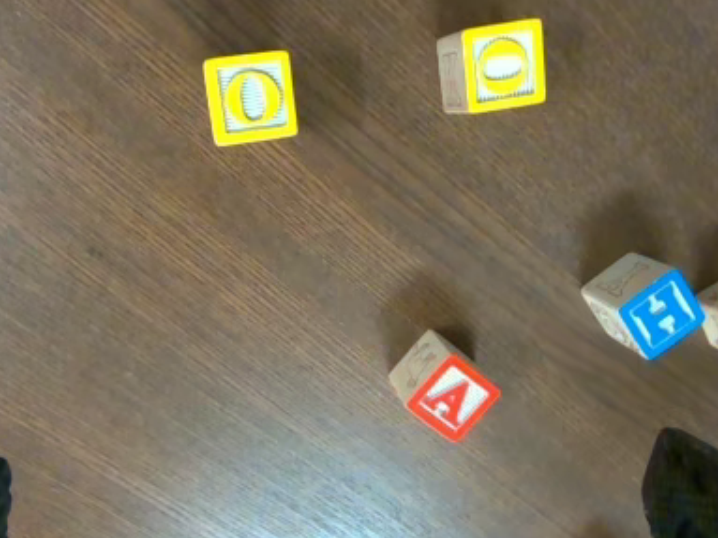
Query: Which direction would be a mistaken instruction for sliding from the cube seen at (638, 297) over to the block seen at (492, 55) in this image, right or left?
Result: right
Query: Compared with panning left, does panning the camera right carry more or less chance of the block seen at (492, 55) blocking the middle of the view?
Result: more
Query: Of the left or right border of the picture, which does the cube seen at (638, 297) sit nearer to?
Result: right
